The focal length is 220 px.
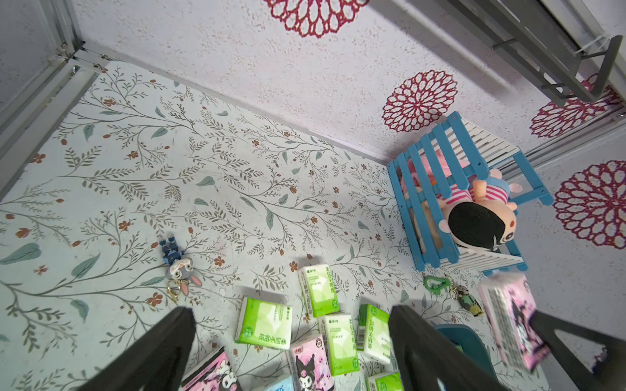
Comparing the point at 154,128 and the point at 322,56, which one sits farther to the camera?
the point at 322,56

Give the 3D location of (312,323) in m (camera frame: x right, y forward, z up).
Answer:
(0.025, 0.365, -0.204)

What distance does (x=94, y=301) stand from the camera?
0.850ft

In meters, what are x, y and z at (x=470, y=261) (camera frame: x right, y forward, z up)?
(0.433, 0.546, -0.160)

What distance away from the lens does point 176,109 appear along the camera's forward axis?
1.424 feet

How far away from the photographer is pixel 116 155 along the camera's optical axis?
34.6 cm

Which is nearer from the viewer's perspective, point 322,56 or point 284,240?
point 284,240

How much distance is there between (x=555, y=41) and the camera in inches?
14.78

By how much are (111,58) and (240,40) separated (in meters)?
0.264

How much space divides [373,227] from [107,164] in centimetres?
52.5

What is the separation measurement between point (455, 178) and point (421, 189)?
8.8 centimetres

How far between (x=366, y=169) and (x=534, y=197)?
431 millimetres

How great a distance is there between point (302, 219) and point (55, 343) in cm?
35.5

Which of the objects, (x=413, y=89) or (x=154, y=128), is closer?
(x=154, y=128)

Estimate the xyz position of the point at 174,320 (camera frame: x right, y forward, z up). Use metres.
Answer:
(-0.047, 0.083, -0.045)

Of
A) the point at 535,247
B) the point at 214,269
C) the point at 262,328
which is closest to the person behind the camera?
the point at 262,328

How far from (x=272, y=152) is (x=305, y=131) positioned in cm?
14.8

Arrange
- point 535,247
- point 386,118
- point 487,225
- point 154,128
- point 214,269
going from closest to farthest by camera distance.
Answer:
point 214,269 → point 154,128 → point 487,225 → point 386,118 → point 535,247

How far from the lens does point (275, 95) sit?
1.769 feet

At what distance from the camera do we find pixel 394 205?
605 millimetres

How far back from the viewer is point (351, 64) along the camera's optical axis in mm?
479

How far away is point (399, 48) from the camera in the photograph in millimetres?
454

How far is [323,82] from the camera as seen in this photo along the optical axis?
512mm
